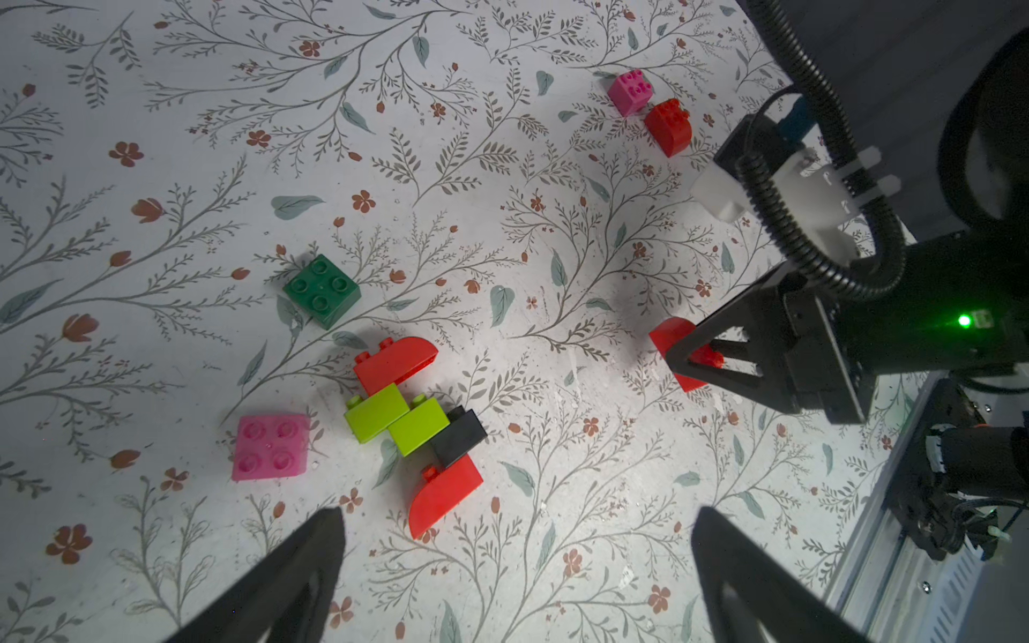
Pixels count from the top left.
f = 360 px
To tow the dark green brick located at (323, 291) toward the nearer side edge of the picture, do you pull it left?
Yes.
If you slide a card upward over the picture from the bottom, which of the pink lego brick located at (273, 436) or the dark green brick located at (323, 291) disappears sooner?
The pink lego brick.
